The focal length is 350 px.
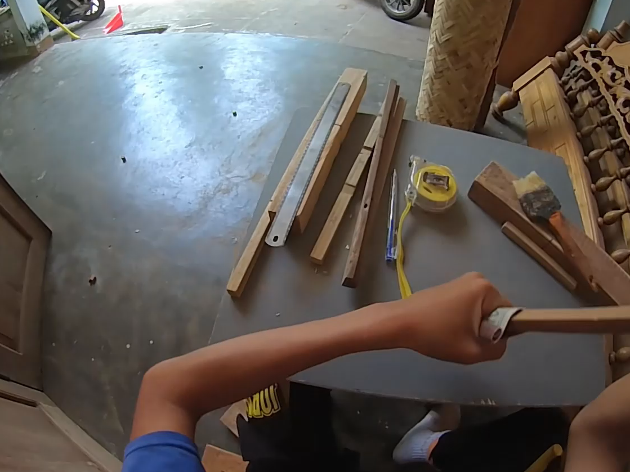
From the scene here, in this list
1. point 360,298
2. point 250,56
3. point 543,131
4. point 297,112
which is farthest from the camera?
point 250,56

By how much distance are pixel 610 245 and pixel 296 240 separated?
2.469ft

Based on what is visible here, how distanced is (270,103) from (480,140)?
1.04 meters

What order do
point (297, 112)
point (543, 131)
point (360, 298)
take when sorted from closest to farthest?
point (360, 298) < point (297, 112) < point (543, 131)

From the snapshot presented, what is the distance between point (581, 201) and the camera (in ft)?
2.14

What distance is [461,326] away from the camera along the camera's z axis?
0.23 meters

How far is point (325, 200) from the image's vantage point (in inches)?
16.38

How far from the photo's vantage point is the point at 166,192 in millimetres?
1095

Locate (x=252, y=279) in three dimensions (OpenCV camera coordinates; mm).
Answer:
(-68, 47, 371)

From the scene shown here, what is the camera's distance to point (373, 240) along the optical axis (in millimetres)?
389

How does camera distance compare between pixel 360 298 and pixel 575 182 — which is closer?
pixel 360 298

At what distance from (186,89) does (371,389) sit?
61.22 inches

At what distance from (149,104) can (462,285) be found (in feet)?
5.13

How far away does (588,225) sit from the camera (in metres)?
0.60

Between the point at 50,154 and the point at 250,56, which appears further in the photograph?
the point at 250,56

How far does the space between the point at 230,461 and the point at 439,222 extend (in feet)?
2.21

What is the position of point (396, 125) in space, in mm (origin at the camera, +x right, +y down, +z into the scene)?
(118, -161, 479)

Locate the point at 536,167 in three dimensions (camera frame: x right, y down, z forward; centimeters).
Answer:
(34.7, -11.0, 45.8)

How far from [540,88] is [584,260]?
3.329 ft

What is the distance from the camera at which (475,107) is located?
1.11 metres

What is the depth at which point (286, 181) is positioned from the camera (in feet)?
1.30

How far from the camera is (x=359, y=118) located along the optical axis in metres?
0.51

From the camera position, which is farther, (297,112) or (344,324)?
(297,112)
